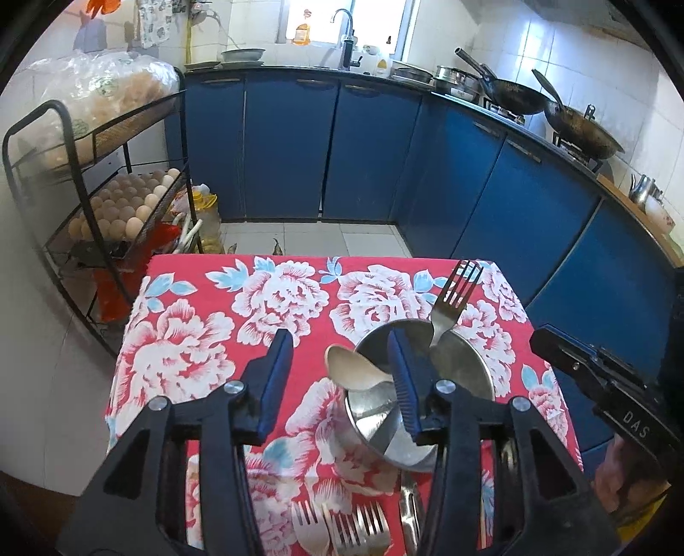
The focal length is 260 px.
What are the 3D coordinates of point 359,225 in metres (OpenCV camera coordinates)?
(0.118, -0.258, 1.420)

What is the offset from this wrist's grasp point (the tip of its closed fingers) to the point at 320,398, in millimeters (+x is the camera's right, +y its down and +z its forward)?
(-16, 83, 96)

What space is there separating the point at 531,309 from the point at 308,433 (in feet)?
2.25

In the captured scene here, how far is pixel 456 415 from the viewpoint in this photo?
0.06 metres

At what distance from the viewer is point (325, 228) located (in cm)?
136.1

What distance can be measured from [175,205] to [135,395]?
3.177ft

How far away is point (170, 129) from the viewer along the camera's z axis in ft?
2.76

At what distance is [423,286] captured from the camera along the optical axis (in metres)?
0.35

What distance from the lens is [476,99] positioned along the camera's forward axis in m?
1.07

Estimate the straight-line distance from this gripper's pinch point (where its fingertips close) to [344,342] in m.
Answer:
0.15

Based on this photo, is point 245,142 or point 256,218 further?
point 256,218

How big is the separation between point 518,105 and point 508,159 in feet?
1.36

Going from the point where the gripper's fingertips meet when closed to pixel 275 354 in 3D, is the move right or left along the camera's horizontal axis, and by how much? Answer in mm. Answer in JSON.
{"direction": "left", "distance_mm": 24}

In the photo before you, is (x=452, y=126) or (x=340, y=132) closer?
(x=452, y=126)

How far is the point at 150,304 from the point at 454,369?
13.30 inches

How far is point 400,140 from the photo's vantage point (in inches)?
43.01

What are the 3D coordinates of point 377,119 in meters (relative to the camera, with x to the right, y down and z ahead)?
(0.176, -0.676, 1.007)

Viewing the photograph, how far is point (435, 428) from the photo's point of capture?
6.1 centimetres

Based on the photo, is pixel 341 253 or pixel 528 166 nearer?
pixel 528 166

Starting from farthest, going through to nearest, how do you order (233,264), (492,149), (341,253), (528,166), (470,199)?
1. (341,253)
2. (470,199)
3. (492,149)
4. (528,166)
5. (233,264)

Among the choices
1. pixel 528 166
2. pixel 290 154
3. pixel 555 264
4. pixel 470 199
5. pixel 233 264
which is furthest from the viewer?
pixel 290 154

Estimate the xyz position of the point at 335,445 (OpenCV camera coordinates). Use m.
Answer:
(-0.002, 0.151, 0.195)

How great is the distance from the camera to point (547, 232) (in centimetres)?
51.7

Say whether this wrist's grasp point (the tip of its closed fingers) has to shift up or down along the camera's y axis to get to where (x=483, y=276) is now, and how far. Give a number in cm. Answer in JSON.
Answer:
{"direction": "up", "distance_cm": 2.8}

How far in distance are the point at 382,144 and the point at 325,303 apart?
103.2cm

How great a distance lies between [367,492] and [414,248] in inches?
46.89

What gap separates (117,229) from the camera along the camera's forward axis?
0.36 meters
